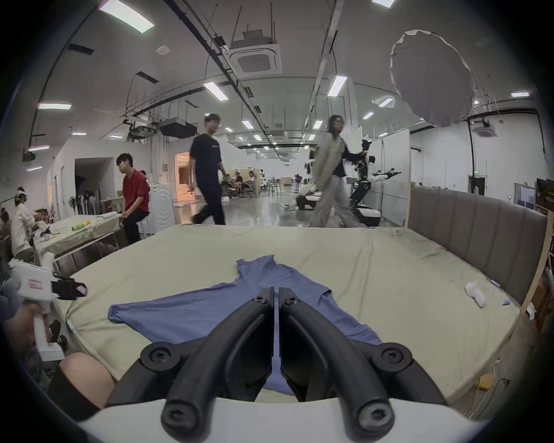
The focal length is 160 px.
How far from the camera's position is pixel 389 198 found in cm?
284.8

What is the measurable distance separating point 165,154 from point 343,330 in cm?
903.2

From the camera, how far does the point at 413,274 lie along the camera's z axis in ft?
1.584

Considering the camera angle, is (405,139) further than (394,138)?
No

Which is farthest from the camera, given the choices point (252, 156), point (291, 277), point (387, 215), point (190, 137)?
point (252, 156)

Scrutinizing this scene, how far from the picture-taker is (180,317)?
335 mm

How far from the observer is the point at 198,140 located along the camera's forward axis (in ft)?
5.917

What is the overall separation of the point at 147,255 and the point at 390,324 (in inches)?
40.74

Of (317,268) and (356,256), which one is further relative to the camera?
(356,256)

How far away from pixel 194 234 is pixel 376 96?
909.4 cm

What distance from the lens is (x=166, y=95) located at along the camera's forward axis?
4.598 meters

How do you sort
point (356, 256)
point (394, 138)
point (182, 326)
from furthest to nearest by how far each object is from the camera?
1. point (394, 138)
2. point (356, 256)
3. point (182, 326)

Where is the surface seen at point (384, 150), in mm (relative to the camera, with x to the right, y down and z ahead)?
(2295, -1527, 2822)

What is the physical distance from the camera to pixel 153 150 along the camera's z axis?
229.84 inches

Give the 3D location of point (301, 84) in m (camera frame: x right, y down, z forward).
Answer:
(1.060, -5.993, 5.445)

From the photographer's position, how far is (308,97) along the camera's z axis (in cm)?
645.2

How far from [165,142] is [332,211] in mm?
8085

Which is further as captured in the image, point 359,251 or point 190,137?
point 190,137

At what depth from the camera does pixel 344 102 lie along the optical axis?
5.035 metres

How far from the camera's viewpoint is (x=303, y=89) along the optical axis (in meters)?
5.865

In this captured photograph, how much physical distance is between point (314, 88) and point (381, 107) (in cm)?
437.7

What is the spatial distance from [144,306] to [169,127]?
755.7 centimetres

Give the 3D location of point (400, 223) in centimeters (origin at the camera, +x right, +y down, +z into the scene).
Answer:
(223.5, 2.0, 243.0)
